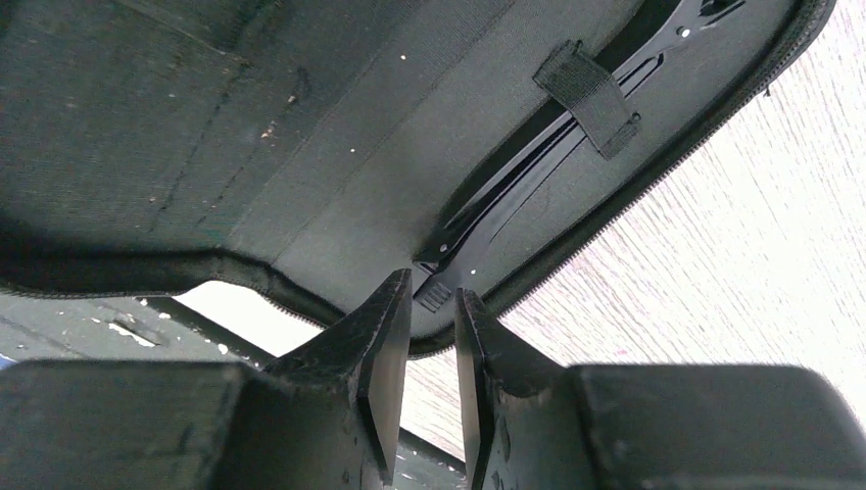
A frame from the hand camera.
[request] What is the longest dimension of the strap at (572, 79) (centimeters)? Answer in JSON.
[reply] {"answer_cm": 4.2}
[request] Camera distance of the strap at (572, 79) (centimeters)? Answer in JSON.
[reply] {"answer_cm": 14.5}
